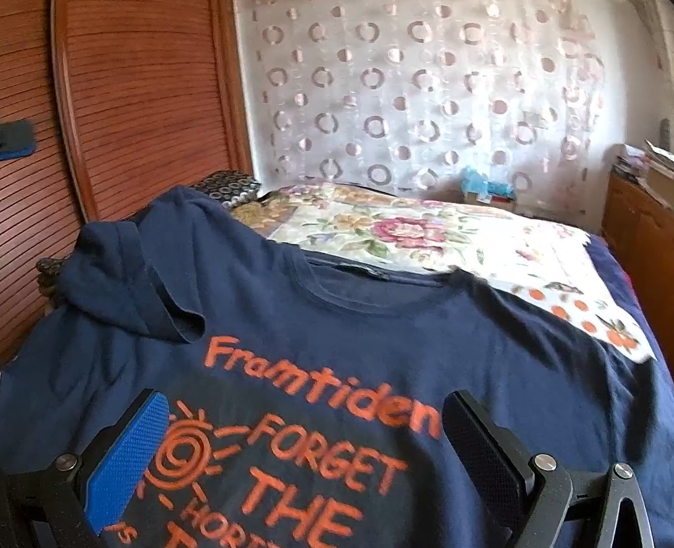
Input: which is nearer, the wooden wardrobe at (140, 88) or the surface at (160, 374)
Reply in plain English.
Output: The surface at (160, 374) is closer.
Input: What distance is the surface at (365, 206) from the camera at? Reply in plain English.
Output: 133.0 cm.
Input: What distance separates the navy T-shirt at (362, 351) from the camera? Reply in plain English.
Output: Close to 29.3 cm.
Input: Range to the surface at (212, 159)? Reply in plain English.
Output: 111.0 cm, roughly.
